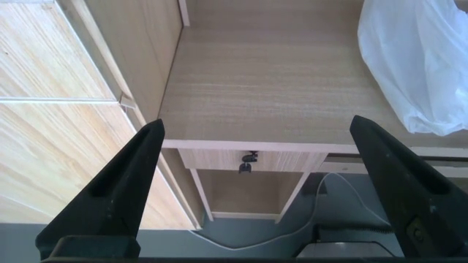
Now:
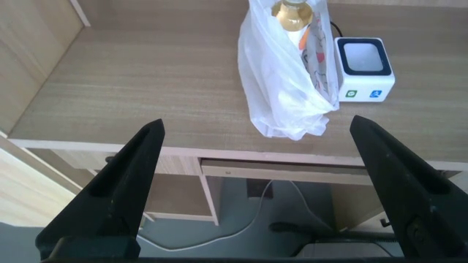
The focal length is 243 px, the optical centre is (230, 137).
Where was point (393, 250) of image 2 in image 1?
hidden
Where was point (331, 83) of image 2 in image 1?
out of view
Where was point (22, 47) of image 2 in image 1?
[159, 47]
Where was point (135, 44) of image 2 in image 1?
[242, 42]
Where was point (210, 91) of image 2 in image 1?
[336, 89]
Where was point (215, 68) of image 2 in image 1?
[330, 66]
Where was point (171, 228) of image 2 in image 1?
[231, 227]
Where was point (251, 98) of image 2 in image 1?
[394, 94]
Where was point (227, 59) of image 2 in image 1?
[338, 57]
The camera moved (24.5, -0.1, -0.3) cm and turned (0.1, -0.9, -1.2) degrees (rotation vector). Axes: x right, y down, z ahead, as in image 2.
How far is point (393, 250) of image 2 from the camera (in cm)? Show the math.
Match in image 1: hidden, so can't triangulate
Depth ≈ 88.4 cm
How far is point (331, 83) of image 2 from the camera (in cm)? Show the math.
Match in image 1: out of view, so can't triangulate
Depth ≈ 38.0 cm
